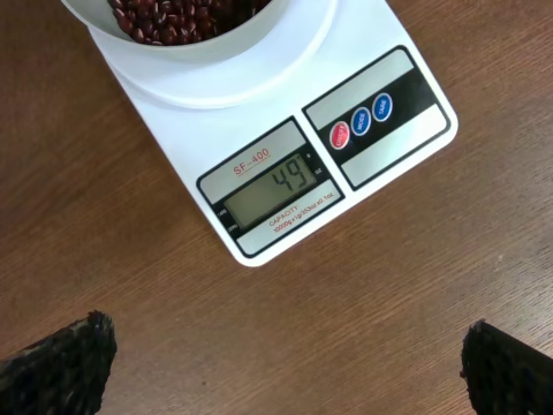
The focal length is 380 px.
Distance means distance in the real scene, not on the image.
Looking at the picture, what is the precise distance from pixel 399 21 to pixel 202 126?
12.8 centimetres

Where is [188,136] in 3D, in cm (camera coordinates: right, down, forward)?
(-5.0, -4.0, 21.5)

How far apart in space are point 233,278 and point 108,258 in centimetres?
8.1

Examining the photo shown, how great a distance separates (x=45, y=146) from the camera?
0.817 ft

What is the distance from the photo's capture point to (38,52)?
0.251 m

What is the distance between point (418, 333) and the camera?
222 mm

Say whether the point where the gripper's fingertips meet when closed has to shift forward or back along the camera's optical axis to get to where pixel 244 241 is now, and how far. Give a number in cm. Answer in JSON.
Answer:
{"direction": "forward", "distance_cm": 12.1}

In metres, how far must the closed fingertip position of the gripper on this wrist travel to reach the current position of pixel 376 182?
0.137

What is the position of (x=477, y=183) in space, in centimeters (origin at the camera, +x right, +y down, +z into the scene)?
(12.2, -1.4, 22.0)

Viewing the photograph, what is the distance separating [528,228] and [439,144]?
7.7 centimetres

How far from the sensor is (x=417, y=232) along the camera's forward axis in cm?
22.4

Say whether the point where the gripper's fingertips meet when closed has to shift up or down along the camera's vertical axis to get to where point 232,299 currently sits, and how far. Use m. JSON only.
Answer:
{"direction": "down", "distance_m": 0.023}

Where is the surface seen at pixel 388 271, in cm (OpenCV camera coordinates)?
(6.9, 3.9, 22.5)

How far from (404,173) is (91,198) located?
198mm

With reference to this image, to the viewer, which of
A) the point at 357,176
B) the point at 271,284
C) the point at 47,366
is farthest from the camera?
the point at 271,284

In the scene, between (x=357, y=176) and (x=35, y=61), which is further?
(x=35, y=61)

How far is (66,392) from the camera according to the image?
82 mm

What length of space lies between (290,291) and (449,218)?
107mm

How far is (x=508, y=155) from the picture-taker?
219 millimetres

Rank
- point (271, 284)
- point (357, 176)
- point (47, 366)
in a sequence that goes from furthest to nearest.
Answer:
point (271, 284) > point (357, 176) > point (47, 366)

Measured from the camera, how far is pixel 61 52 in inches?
9.81

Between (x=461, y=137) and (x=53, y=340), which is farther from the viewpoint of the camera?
(x=461, y=137)

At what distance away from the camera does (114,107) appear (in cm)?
24.5

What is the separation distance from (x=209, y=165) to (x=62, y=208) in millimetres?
107

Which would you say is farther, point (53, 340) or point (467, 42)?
point (467, 42)

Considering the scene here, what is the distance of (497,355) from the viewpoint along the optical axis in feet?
0.258

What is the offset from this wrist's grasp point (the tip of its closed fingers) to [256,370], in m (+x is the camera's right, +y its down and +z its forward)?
(-0.016, 0.067, 0.137)
